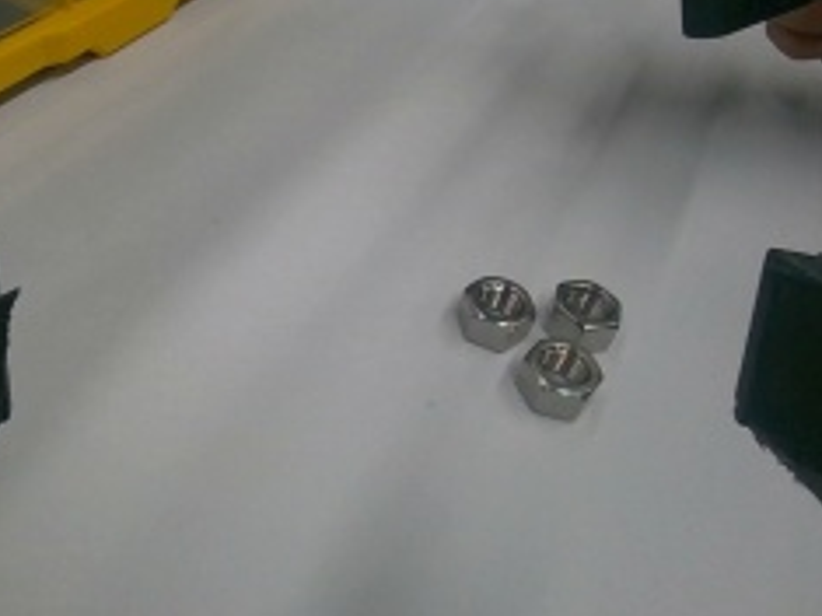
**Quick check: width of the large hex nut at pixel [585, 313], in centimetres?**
Probably around 2.1 cm.

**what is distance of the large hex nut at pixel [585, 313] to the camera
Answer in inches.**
It's about 9.5 in away.

